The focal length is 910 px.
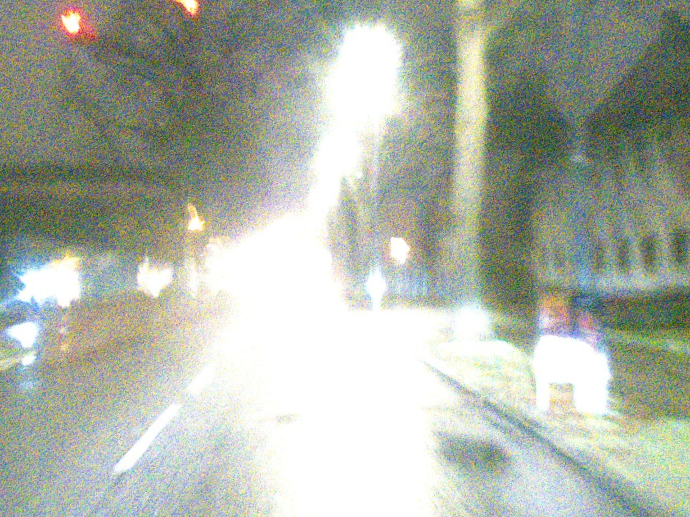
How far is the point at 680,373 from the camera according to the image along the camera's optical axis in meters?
12.9

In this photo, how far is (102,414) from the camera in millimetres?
9517

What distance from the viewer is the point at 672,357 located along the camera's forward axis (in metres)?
15.7

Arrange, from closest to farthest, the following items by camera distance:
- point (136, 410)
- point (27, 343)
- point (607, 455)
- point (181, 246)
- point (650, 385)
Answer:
point (607, 455)
point (136, 410)
point (650, 385)
point (27, 343)
point (181, 246)

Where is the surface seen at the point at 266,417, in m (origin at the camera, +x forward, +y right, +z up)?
(9.43, -0.82, -1.58)

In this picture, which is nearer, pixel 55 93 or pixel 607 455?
pixel 607 455

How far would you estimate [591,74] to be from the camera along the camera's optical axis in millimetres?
9066

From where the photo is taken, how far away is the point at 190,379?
40.0ft

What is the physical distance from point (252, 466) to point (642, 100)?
141 ft

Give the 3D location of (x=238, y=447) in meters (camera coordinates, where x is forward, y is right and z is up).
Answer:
(7.83, -0.93, -1.56)

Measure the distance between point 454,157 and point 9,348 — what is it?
27.5 ft

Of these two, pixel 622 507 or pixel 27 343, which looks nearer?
pixel 622 507

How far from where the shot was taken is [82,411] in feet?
31.9

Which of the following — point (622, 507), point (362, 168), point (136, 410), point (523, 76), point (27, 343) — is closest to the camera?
point (622, 507)

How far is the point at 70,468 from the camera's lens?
692cm

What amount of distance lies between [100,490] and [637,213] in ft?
125

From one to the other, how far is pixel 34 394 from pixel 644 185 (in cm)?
3460

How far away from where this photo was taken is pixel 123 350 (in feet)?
55.1

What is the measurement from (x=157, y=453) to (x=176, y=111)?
31933 mm

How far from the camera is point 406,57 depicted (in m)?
15.5

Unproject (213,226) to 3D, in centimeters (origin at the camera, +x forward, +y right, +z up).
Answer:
(5608, -816, 187)

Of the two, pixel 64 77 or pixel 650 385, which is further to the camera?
pixel 64 77

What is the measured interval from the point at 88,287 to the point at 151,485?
1176 inches
